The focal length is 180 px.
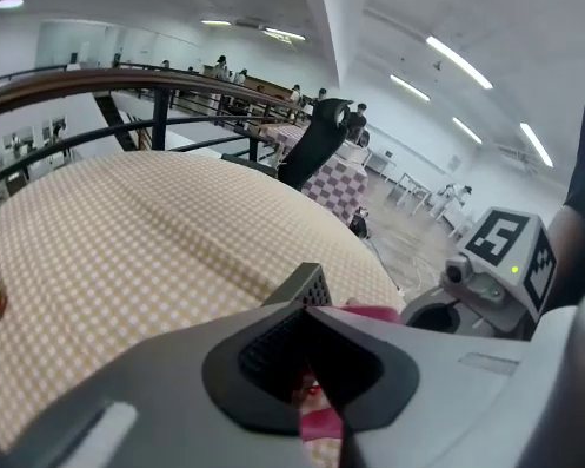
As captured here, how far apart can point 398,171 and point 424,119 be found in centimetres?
220.6

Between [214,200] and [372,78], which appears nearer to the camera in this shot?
[214,200]

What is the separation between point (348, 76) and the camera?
185.16 inches

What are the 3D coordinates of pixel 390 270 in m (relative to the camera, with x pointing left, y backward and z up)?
(-1.296, -2.174, -0.508)

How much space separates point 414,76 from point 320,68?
3202 mm

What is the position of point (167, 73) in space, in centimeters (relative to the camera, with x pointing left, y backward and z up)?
(63.0, -57.0, 76.4)

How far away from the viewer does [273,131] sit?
54.98 inches

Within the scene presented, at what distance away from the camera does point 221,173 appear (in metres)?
0.549

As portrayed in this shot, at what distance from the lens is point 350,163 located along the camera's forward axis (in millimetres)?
1575

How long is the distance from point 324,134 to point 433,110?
7041mm

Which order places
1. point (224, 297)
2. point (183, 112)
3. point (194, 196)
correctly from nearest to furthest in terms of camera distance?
point (224, 297)
point (194, 196)
point (183, 112)

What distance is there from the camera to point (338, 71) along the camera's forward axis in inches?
133.85

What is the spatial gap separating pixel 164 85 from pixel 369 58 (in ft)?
22.110

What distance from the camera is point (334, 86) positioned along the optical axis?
16.074 feet

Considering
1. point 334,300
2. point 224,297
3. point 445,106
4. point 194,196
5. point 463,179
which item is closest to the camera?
point 224,297

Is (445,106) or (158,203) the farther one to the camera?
(445,106)

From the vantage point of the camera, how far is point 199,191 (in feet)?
1.455

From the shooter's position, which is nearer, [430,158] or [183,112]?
[183,112]

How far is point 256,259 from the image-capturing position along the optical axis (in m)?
0.359

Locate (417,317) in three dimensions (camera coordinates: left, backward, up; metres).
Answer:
(-0.129, -0.156, -0.091)

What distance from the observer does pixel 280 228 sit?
0.462 metres

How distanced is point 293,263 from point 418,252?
10.868ft

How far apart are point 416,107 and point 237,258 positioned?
762.4 cm
